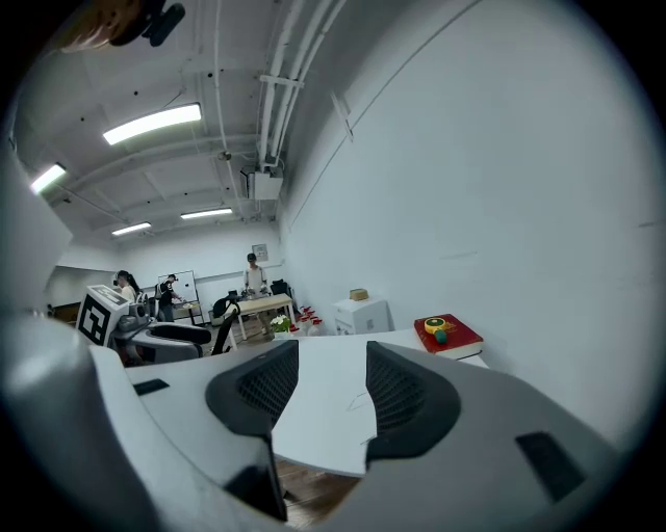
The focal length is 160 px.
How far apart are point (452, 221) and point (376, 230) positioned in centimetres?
52.1

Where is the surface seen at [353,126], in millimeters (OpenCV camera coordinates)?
(187, -1100, 1012)

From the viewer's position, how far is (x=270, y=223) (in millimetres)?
5150

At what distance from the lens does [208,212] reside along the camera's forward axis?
10.509 ft

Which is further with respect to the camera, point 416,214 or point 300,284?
point 300,284

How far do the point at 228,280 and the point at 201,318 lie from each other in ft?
4.796

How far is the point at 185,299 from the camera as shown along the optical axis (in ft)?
12.138

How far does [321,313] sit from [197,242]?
453.4 centimetres

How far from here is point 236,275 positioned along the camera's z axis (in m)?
4.518

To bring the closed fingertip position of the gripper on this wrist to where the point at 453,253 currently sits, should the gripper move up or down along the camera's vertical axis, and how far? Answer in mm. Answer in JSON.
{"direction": "up", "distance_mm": 105}

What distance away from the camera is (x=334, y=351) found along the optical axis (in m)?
0.637

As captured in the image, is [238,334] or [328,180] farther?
[238,334]

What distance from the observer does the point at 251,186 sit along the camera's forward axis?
2.761 m

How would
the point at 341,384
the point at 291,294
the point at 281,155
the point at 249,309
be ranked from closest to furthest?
the point at 341,384 < the point at 249,309 < the point at 281,155 < the point at 291,294

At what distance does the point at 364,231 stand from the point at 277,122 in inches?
63.58

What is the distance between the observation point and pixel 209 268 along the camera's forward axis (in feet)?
13.668

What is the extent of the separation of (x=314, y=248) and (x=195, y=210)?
3.831 metres

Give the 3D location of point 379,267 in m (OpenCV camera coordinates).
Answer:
(0.349, 0.021, 1.085)

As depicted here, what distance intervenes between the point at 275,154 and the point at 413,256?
2212 millimetres

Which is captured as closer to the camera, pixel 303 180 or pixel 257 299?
pixel 303 180

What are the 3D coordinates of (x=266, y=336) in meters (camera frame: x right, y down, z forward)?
(-1.284, 1.468, 2.953)

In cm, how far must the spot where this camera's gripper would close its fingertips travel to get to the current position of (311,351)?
66.6

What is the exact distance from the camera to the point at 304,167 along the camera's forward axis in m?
2.102

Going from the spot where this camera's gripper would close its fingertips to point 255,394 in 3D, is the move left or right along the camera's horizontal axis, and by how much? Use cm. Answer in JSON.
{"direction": "left", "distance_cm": 2.6}

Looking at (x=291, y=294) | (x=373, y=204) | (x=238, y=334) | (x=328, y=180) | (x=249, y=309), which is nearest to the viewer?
(x=373, y=204)

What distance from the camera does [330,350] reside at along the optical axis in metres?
0.652

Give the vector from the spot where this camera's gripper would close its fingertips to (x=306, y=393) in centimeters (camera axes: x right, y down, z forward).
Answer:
(-6.4, 34.2, 29.6)
